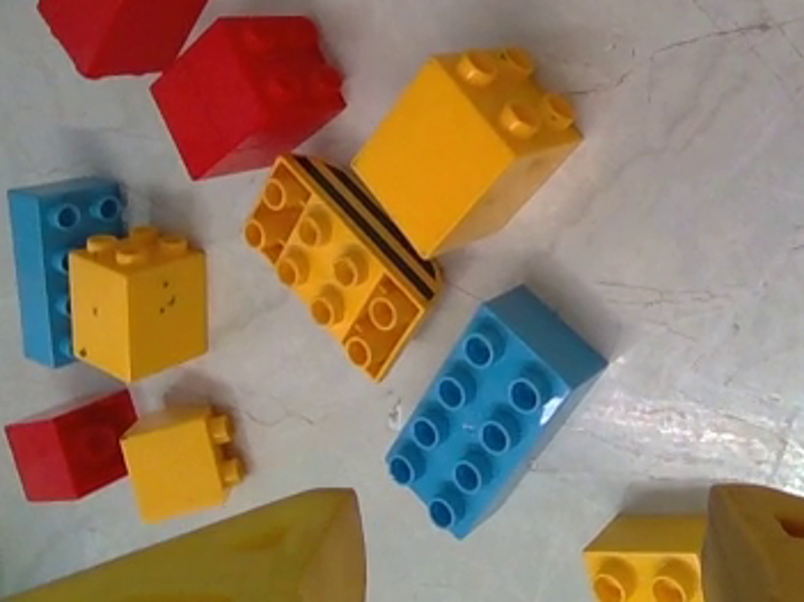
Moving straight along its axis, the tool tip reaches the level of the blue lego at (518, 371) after 4 in.
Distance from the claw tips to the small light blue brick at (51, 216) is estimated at 11 in.
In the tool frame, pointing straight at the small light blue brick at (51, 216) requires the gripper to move down.
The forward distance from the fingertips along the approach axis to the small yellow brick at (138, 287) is 7 in.
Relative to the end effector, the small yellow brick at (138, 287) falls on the left.
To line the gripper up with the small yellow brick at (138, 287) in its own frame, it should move 5 in left and 3 in down.
